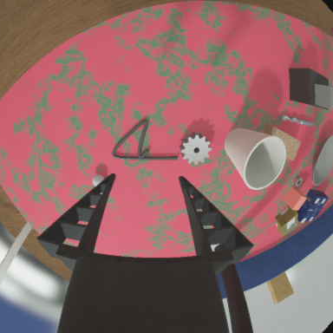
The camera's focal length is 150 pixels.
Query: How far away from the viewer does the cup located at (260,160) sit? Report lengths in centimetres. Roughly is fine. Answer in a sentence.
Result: The distance between the lens and the cup located at (260,160) is 22 cm.
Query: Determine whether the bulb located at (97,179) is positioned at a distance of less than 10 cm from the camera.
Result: Nope
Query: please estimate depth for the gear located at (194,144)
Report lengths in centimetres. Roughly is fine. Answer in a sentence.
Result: The range from the camera to the gear located at (194,144) is 22 cm.
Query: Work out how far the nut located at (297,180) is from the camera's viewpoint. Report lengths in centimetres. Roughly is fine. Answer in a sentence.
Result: In this image, the depth of the nut located at (297,180) is roughly 29 cm.
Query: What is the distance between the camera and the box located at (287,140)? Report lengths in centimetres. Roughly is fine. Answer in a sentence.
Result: From where the picture was taken, the box located at (287,140) is about 22 cm away.
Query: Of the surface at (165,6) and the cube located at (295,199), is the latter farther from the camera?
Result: Yep
